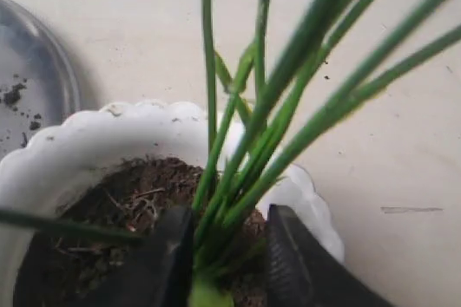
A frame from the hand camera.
> Tell me how the hand must move, in its own frame, to be at the pot at x=62, y=150. Roughly is fine. Reply in plain English.
0.06 metres to the left, 0.01 metres up and 0.04 metres forward, gripper frame.
> how far forward must the claw go to be level with the soil at x=111, y=205
Roughly is fine. Tell me briefly.
Estimated 0.04 metres.
> State whether the soil at x=111, y=205 appears left or right of the gripper. Answer in a sentence.
It's left for the soil at x=111, y=205.
